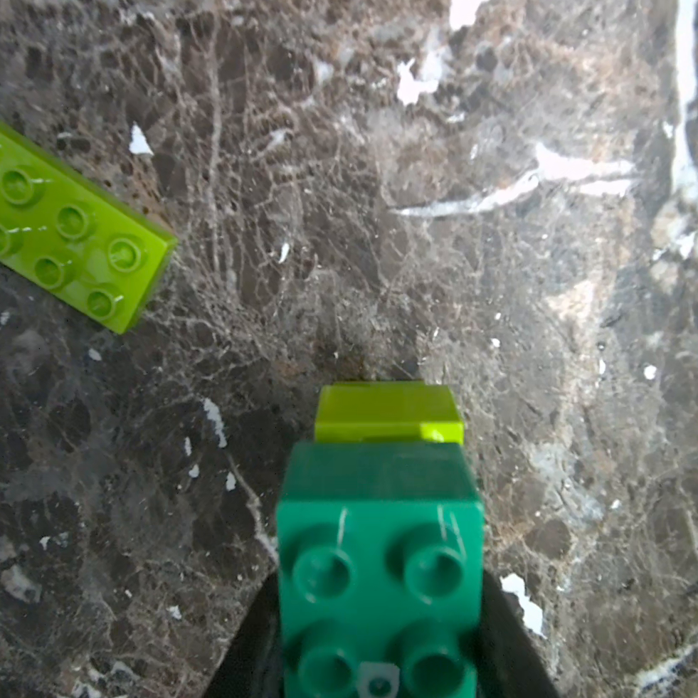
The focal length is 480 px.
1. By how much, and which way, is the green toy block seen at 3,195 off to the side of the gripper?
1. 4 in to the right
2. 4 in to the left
2.
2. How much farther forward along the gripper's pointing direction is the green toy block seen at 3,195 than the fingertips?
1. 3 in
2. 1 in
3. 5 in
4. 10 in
1.
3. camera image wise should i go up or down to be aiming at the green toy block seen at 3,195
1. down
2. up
2.
